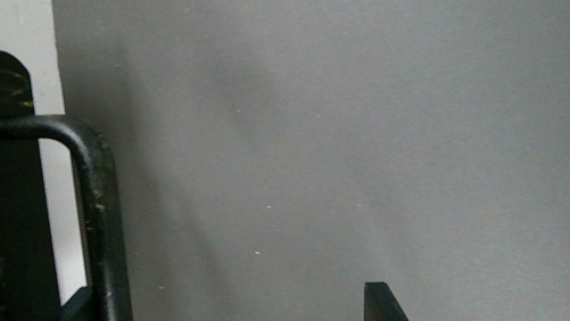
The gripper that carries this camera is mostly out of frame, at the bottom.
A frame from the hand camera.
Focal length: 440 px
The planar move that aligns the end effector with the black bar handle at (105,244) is 38 mm left and 35 mm up.
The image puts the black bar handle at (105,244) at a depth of 133 mm.
